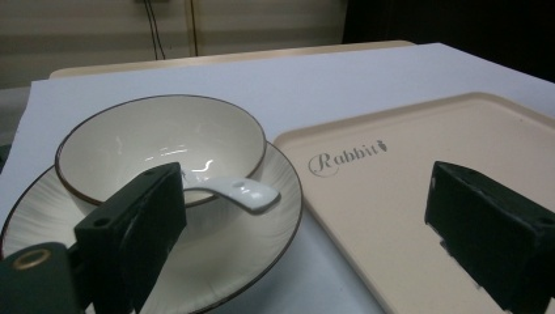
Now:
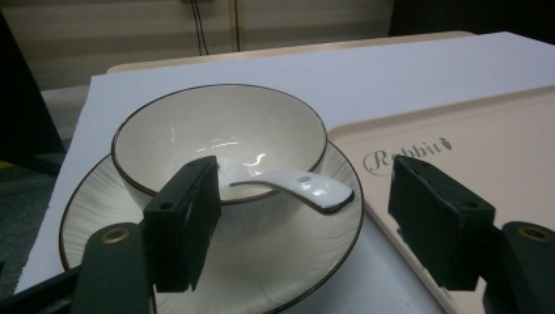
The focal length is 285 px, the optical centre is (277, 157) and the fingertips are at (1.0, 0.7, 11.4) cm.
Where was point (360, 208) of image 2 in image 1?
[299, 207]
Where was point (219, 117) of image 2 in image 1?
[167, 126]
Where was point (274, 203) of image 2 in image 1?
[215, 207]
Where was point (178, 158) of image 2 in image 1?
[126, 168]
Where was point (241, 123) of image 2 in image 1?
[189, 132]
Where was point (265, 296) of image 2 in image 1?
[211, 291]
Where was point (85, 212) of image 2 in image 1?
[28, 225]
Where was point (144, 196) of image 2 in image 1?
[91, 207]
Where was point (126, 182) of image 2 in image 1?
[71, 194]
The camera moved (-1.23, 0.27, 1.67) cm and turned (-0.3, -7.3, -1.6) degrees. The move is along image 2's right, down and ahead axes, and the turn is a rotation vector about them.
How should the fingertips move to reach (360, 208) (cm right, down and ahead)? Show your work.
Match in image 1: (299, 207)
Lens distortion: small
With the camera's turn undone = (299, 207) rotated by (0.3, 7.3, 1.6) degrees = (335, 207)
Parallax in x = 335 - 360 = -25 px
Pixels from centre = 335 - 277 = 58 px
Depth = (focal length * move right - pixels from centre * move ahead) / parallax = (285 * (-1.23) - 58 * 1.67) / (-25) = (-350.55 - 96.86) / (-25) = -447.41 / (-25) = 17.9 cm
Right of the camera = (x - centre x) * depth / focal length = (360 - 277) * 17.9 / 285 = 5.2 cm
Down from the camera = (y - centre y) * depth / focal length = (208 - 157) * 17.9 / 285 = 3.2 cm
From the fingertips = (right, down, depth) - fingertips = (5.2, 3.2, 17.9) - (1.0, 0.7, 11.4) = (4.2, 2.5, 6.5) cm
Between the fingers? no
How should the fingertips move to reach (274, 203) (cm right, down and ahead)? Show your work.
Match in image 1: (215, 207)
Lens distortion: small
With the camera's turn undone = (215, 207) rotated by (0.3, 7.3, 1.6) degrees = (251, 203)
Parallax in x = 251 - 274 = -23 px
Pixels from centre = 251 - 277 = -26 px
Depth = (focal length * move right - pixels from centre * move ahead) / parallax = (285 * (-1.23) - (-26) * 1.67) / (-23) = (-350.55 - (-43.42)) / (-23) = -307.13 / (-23) = 13.4 cm
Right of the camera = (x - centre x) * depth / focal length = (274 - 277) * 13.4 / 285 = -0.1 cm
Down from the camera = (y - centre y) * depth / focal length = (203 - 157) * 13.4 / 285 = 2.2 cm
From the fingertips = (right, down, depth) - fingertips = (-0.1, 2.2, 13.4) - (1.0, 0.7, 11.4) = (-1.1, 1.5, 2.0) cm
Between the fingers? no
